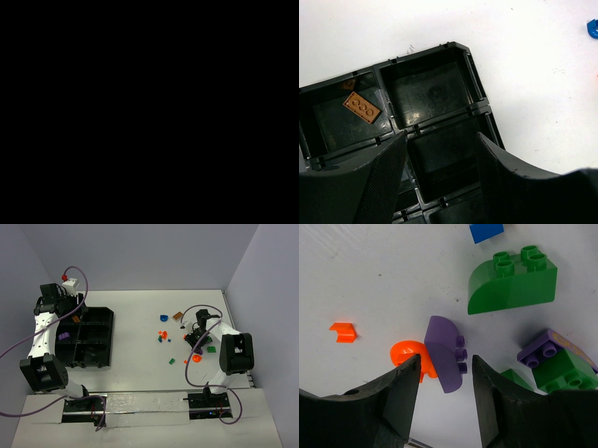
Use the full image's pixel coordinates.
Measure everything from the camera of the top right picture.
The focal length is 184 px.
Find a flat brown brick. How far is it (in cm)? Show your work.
Pixel: (361, 107)
Edges: (348, 98), (376, 118)
Apparent size = √((376 − 348)² + (118 − 98)²) = 34 px
Physical size ≈ 6.7 cm
Distance from the camera = focal length × physical size ÷ apparent size = 184 × 6.7 ÷ 34 = 36.3 cm
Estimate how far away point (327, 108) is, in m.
0.352
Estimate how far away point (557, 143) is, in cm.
39.2
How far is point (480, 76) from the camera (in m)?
0.388
